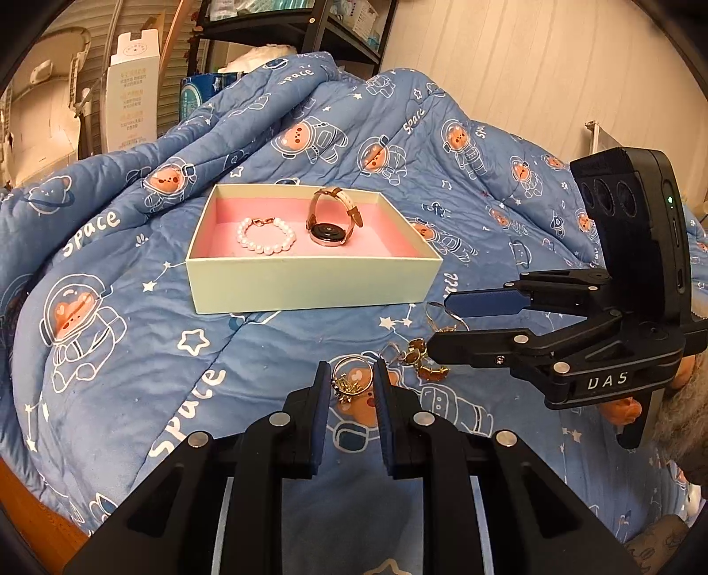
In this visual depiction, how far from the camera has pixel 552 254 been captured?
413 millimetres

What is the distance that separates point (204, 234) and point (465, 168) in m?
0.512

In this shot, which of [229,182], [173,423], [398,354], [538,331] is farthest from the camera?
[229,182]

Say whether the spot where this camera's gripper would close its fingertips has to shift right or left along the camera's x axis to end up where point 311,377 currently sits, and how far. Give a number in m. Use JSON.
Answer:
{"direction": "left", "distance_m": 0.027}

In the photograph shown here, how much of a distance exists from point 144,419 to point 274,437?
0.353 ft

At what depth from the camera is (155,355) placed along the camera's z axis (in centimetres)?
14.1

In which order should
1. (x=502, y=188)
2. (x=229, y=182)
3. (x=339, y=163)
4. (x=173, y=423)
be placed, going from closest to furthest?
(x=173, y=423) → (x=229, y=182) → (x=339, y=163) → (x=502, y=188)

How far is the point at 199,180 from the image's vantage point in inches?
11.30

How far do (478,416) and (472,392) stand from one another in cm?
2.1

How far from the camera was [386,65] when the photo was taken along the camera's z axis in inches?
40.30

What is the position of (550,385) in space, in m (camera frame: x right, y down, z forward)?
(0.076, 0.034, 0.081)

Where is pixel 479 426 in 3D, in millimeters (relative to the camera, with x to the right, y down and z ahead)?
(87, 89, 158)

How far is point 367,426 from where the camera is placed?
0.149 meters

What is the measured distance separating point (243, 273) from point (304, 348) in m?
0.067

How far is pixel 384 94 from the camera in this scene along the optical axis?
372mm

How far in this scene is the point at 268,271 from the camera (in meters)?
0.177

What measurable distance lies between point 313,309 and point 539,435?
213 millimetres

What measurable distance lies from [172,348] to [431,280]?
21.4 centimetres

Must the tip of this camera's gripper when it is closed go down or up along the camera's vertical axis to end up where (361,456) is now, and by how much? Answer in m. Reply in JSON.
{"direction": "down", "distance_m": 0.054}

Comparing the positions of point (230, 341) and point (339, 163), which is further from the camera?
point (339, 163)

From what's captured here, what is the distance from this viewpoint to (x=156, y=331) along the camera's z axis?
0.154 meters

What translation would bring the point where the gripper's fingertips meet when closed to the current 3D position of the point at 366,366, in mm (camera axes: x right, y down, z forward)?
(9, 13, 54)

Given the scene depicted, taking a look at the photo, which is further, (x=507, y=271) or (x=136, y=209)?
(x=507, y=271)

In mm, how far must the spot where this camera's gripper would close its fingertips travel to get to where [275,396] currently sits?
57

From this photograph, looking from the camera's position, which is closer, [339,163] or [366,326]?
[366,326]

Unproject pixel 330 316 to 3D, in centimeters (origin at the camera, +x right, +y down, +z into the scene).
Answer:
(-1.8, 1.5, 21.2)

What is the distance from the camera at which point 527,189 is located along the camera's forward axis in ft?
1.635
